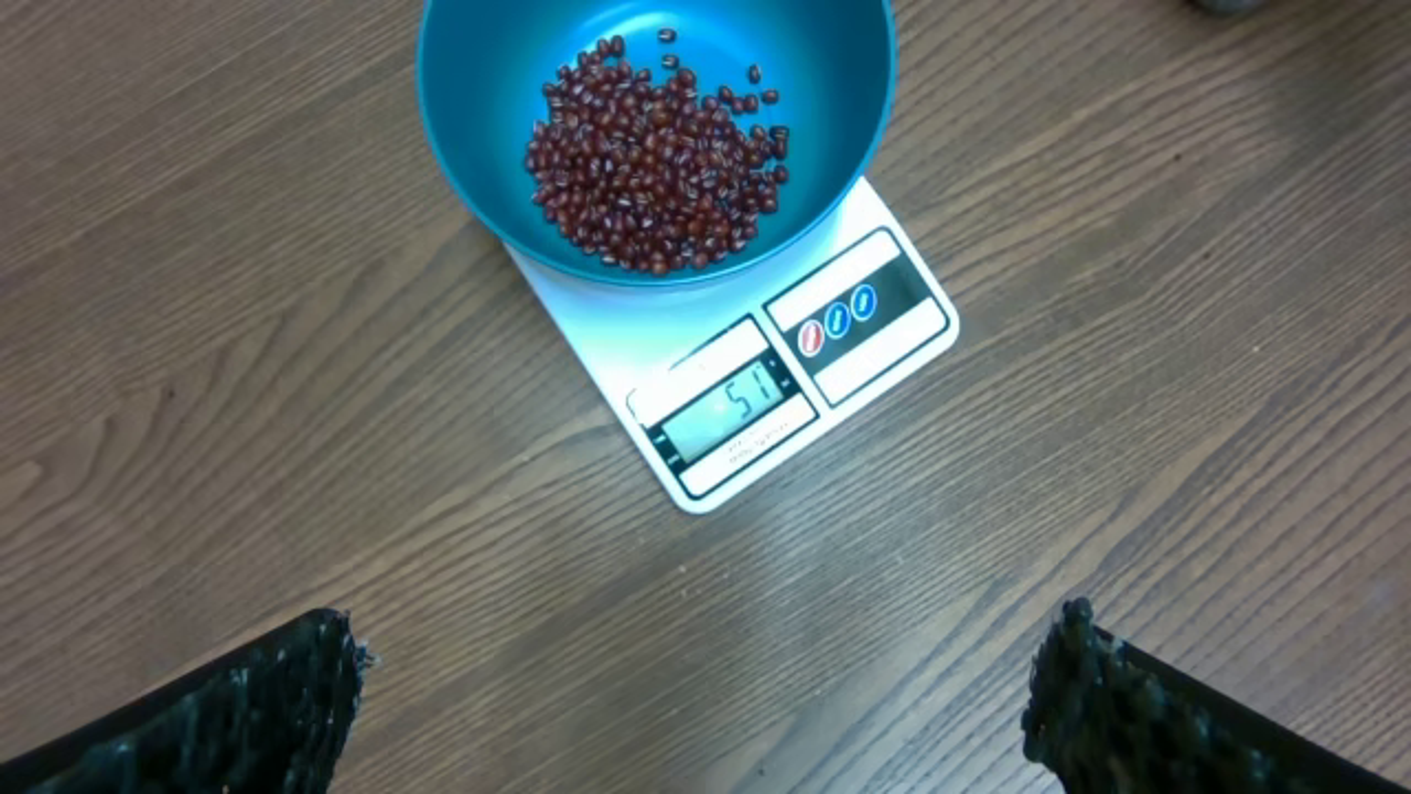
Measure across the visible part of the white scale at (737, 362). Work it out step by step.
Real size: about 15.0 cm
Edges: (600, 387), (880, 203)
Size in the image = sqrt((880 - 600)^2 + (387 - 203)^2) = 335 px
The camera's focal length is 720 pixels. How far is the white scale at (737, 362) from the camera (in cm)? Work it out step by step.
Depth = focal length * real size / size in the image = 720 * 15.0 / 335 = 32.2 cm
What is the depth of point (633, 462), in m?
0.329
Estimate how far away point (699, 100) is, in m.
0.308
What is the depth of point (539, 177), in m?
0.300
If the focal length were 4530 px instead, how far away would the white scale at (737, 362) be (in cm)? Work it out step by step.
Depth = focal length * real size / size in the image = 4530 * 15.0 / 335 = 202.8 cm
